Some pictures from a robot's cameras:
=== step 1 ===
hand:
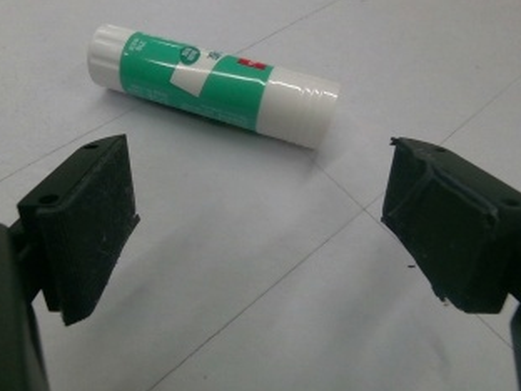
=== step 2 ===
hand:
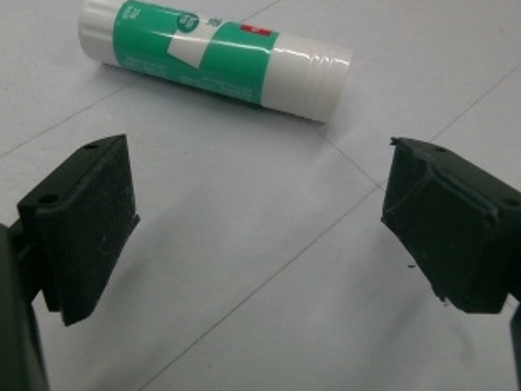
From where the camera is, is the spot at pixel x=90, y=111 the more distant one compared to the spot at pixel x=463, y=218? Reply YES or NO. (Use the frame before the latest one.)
YES
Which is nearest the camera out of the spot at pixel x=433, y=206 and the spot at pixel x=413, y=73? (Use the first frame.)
the spot at pixel x=433, y=206
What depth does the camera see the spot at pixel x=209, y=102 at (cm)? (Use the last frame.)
13.8 centimetres
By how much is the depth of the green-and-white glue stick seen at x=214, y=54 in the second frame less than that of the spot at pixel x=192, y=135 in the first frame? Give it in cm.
2.5 centimetres
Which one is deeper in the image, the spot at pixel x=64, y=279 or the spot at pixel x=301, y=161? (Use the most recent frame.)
the spot at pixel x=301, y=161
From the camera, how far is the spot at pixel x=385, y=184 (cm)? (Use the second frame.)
12.7 centimetres
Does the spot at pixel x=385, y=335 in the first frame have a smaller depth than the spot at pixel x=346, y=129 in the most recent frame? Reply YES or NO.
YES
